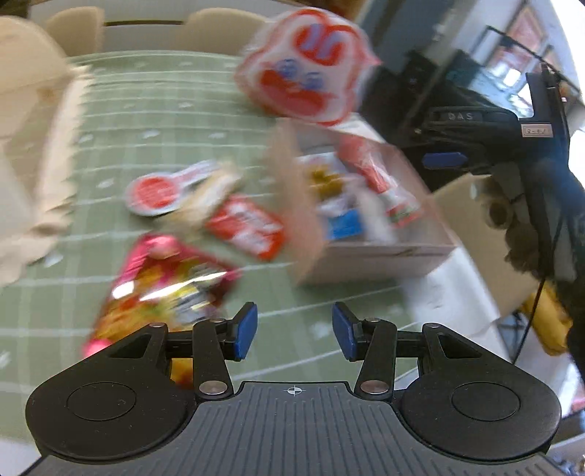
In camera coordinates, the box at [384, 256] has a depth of 25.7 cm.
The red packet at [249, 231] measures 7.7 cm across.
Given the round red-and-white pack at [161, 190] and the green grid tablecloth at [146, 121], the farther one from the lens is the green grid tablecloth.
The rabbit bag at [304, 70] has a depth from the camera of 37.6 cm.
